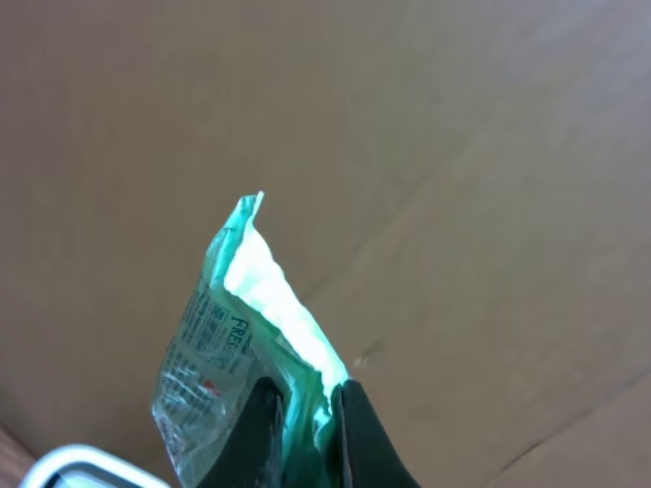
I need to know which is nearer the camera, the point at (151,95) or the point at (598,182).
The point at (598,182), it seems.
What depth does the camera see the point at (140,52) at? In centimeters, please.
It's about 24.1 cm away.
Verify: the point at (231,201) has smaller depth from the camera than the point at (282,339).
no
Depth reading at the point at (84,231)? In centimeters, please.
Its depth is about 27.4 cm.
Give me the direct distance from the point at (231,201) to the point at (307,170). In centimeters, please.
Straight line: 4.8 cm.
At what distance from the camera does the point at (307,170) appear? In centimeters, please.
I'd say 23.4 cm.
